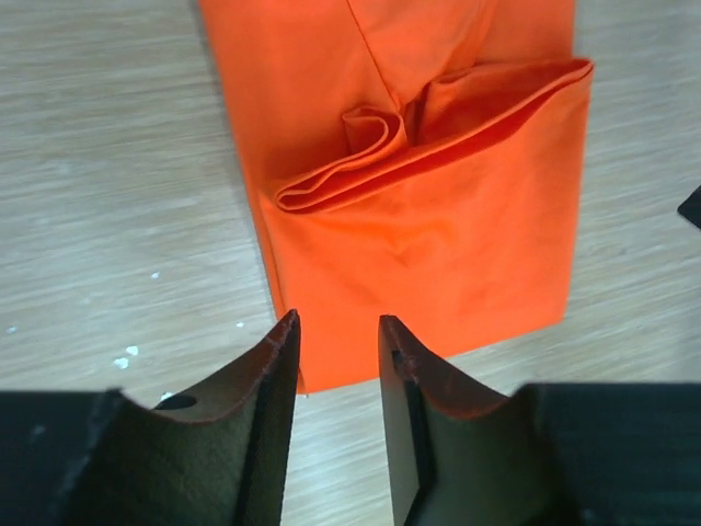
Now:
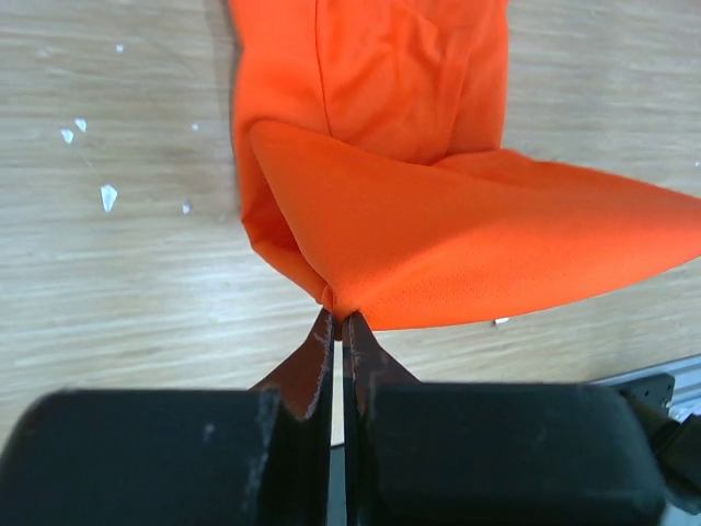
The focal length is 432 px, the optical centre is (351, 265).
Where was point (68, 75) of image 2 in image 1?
[112, 312]
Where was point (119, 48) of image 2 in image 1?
[155, 276]
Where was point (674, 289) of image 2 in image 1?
out of view
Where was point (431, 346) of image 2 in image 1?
hidden
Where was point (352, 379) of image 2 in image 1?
on the gripper
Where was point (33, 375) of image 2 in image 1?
out of view
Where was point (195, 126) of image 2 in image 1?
[240, 324]
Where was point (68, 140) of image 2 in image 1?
[124, 366]
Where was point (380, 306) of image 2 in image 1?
moved
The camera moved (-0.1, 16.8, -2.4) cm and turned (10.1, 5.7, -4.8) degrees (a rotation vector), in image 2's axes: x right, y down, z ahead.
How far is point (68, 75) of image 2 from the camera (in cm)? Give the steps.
Match in image 1: (112, 312)
Lens distortion: small
Corrected for the turn = (112, 312) rotated by (-10.1, -5.7, 4.8) degrees = (36, 373)
Parallax in y = 373 - 75 = 298 px
Pixels from centre = 373 - 265 = 108 px
Depth = (focal length * move down - pixels from centre * move ahead) / parallax = (432 * 16.8 - 108 * (-2.4)) / 298 = (7257.6 - (-259.2)) / 298 = 7516.8 / 298 = 25.2 cm
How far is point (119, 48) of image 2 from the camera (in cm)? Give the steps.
Match in image 1: (155, 276)
Lens distortion: small
Corrected for the turn = (155, 276) rotated by (-10.1, -5.7, 4.8) degrees = (93, 336)
Parallax in y = 336 - 48 = 288 px
Pixels from centre = 336 - 265 = 71 px
Depth = (focal length * move down - pixels from centre * move ahead) / parallax = (432 * 16.8 - 71 * (-2.4)) / 288 = (7257.6 - (-170.4)) / 288 = 7428 / 288 = 25.8 cm
